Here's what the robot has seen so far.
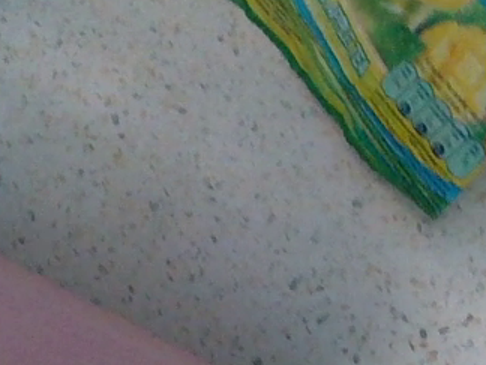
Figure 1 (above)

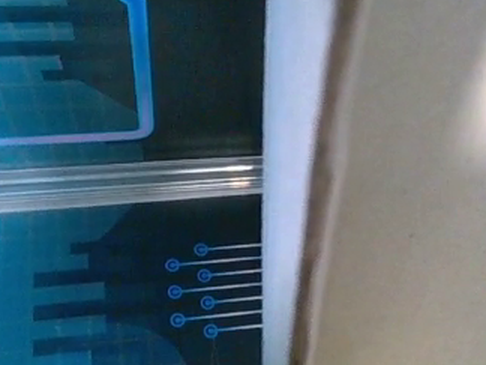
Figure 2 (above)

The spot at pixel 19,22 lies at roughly 0.57 m from the camera.
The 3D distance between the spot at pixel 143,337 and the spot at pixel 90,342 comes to 0.06 m.
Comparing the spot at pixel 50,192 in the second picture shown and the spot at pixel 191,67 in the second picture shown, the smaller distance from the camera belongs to the spot at pixel 191,67 in the second picture shown.
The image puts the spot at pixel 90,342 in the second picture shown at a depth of 0.69 m.
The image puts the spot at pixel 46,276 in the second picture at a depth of 0.73 m.
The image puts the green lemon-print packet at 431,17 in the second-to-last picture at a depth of 0.18 m.
